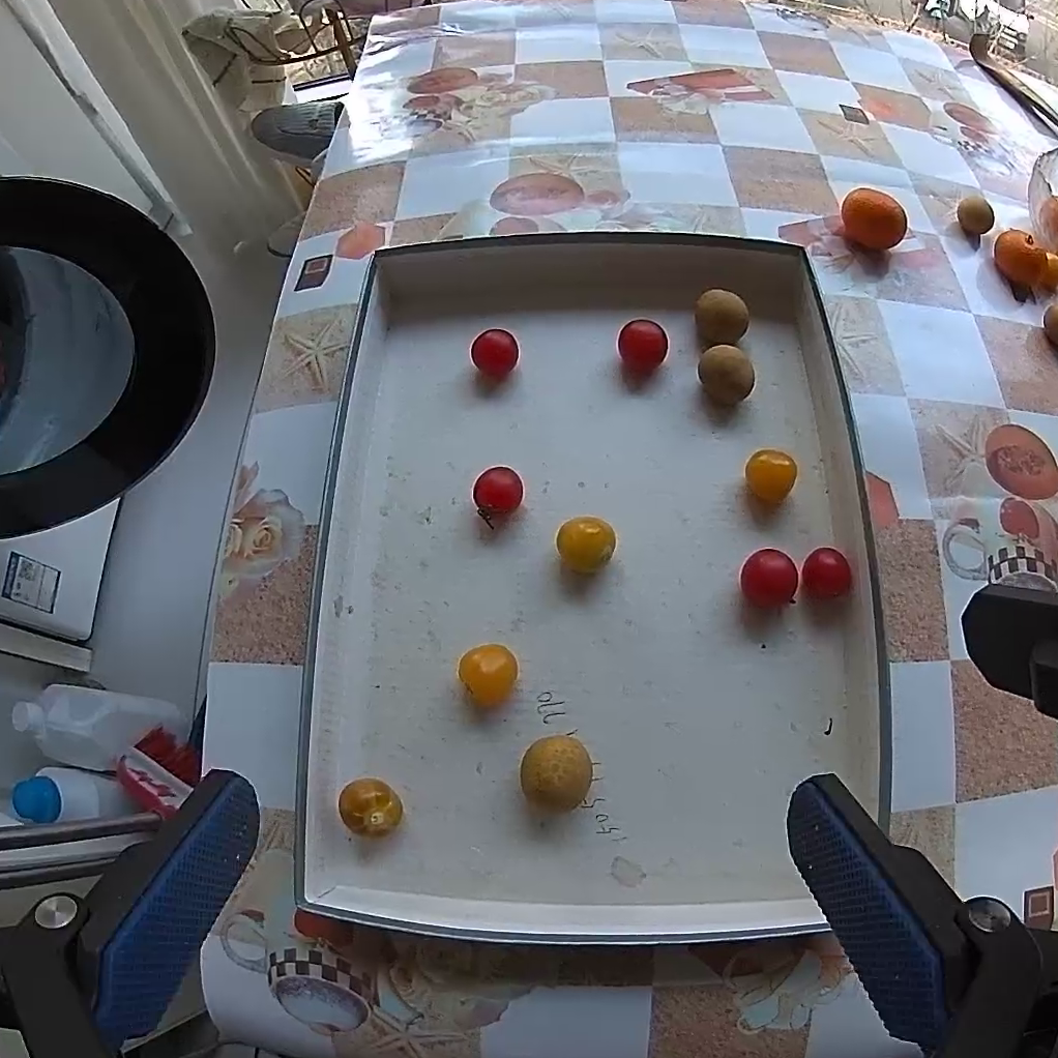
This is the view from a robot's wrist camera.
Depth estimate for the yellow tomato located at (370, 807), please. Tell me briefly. Estimated at 8.7 inches.
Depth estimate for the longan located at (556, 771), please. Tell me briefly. Estimated at 8.2 inches.
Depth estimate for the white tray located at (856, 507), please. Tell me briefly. Estimated at 8.7 inches.
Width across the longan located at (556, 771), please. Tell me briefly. Somewhere near 1.0 inches.
